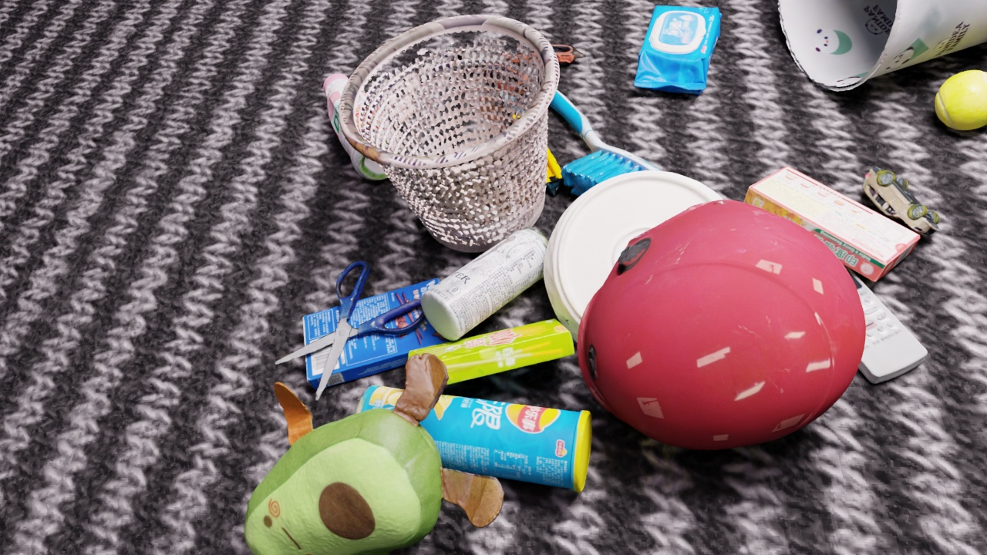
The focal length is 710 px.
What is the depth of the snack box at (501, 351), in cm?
68.9
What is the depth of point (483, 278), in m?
0.712
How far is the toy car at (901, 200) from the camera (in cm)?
73.9
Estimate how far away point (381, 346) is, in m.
0.749
